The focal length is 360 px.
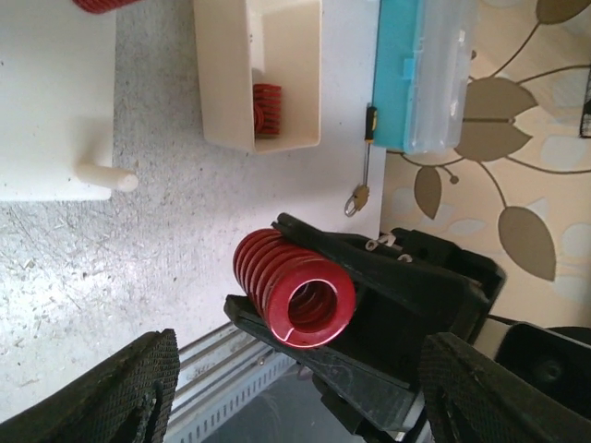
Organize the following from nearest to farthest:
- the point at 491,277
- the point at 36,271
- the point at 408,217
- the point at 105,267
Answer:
the point at 491,277, the point at 36,271, the point at 105,267, the point at 408,217

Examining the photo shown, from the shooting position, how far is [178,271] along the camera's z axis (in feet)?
1.164

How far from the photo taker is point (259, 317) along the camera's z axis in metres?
0.126

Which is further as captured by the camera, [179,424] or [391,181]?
[391,181]

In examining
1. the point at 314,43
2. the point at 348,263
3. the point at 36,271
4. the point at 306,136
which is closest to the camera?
the point at 348,263

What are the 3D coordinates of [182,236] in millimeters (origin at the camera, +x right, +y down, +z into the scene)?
(-116, 11, 351)

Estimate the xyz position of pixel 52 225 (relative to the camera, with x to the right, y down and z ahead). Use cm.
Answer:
(-17.9, 0.0, 25.5)

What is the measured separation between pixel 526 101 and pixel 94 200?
68.2 cm

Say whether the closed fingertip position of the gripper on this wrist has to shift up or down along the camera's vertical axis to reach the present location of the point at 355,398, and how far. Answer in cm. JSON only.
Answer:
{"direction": "down", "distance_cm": 3.3}

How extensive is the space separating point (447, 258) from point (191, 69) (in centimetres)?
27.8

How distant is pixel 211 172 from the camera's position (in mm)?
367

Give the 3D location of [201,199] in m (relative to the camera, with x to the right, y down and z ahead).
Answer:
(-0.100, -0.026, 0.363)

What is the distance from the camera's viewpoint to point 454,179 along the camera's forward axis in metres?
0.718

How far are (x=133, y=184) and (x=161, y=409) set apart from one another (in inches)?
6.67

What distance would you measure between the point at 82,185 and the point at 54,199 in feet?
0.068

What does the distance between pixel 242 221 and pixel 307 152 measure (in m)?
0.151

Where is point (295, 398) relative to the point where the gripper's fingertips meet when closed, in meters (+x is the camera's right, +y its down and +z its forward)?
(-0.009, 0.240, 0.475)

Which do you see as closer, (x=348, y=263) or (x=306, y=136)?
(x=348, y=263)

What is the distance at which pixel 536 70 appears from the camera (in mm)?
605

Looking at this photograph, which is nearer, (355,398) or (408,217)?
(355,398)

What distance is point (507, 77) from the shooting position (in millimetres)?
632

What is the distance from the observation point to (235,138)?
0.316m

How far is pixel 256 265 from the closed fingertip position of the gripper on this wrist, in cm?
4.3

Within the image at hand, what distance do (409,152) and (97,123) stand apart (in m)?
0.492

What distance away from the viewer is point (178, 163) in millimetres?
333

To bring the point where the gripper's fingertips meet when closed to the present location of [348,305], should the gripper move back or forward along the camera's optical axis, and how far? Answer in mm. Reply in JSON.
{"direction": "forward", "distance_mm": 23}

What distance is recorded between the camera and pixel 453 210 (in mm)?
731
